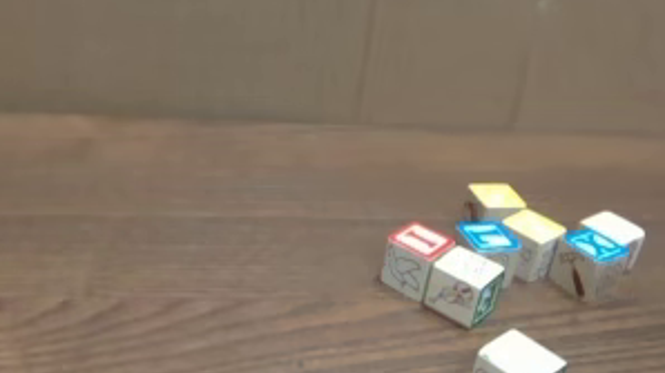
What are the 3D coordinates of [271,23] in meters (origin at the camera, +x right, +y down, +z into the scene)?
(-0.051, -0.133, 0.592)

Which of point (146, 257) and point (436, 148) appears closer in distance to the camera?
point (146, 257)

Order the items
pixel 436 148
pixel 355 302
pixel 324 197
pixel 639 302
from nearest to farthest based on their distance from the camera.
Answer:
pixel 355 302 → pixel 639 302 → pixel 324 197 → pixel 436 148

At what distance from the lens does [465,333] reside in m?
0.401

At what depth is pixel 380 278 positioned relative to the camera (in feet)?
1.433

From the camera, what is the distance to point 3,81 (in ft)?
1.896

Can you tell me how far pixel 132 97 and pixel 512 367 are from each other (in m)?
0.398

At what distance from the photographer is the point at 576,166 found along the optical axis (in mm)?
622

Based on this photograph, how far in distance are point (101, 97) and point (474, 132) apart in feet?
1.066

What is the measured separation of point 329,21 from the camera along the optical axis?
1.968 feet

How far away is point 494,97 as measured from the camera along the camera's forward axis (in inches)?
25.91

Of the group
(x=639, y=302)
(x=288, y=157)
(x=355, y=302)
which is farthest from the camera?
(x=288, y=157)

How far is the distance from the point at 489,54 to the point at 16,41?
1.292 ft

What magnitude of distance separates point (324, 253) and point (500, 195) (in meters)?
0.124

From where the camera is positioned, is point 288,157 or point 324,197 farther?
point 288,157

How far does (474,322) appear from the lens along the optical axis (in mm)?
405

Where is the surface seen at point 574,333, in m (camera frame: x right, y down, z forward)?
(0.135, 0.083, 0.415)

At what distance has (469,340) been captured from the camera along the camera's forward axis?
0.396m

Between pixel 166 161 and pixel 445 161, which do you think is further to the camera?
pixel 445 161

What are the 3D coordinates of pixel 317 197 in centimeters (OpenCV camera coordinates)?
(-1.1, 0.8, 51.5)

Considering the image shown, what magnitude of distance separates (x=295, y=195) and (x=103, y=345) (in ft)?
0.650

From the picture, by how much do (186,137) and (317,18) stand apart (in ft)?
0.475

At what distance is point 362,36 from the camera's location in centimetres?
61.2
